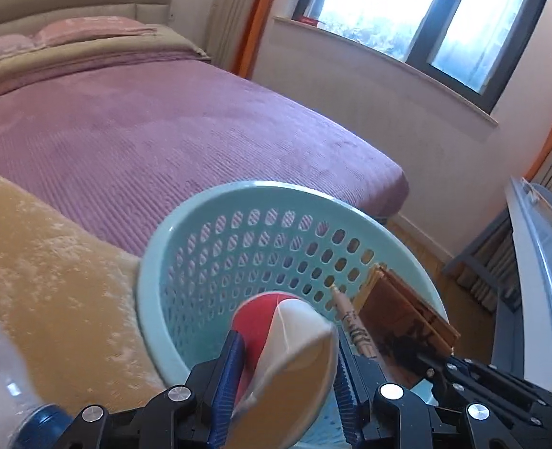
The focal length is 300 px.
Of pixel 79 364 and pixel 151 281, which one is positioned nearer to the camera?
pixel 79 364

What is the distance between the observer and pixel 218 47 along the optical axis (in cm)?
201.9

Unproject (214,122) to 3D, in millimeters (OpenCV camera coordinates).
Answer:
(-178, -296, 806)

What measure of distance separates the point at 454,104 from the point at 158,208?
1591 mm

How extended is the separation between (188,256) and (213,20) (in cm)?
255.3

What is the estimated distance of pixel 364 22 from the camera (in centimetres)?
156.5

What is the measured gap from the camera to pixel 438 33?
1.290 meters

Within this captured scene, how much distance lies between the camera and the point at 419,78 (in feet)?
4.590

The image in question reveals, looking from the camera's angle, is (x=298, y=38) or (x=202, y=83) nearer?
(x=202, y=83)

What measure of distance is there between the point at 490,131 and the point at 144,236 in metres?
1.669

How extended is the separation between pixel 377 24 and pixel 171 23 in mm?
1546

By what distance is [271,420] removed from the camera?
82mm

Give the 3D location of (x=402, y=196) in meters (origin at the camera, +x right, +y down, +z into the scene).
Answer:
(0.513, -0.124, 1.123)

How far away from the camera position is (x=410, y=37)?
1420 millimetres

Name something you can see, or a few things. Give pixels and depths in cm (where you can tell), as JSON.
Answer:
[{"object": "blue cap", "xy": [38, 441]}, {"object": "round yellow rug-covered table", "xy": [48, 273], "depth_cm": 12.1}, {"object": "pale blue perforated basket", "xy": [201, 240], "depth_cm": 24.9}, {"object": "box", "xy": [407, 312]}, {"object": "purple bed", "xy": [144, 130], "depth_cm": 67.6}]

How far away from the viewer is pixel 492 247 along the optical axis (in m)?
1.333

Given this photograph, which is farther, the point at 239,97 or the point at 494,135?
the point at 494,135

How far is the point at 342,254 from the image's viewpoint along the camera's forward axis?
322 mm
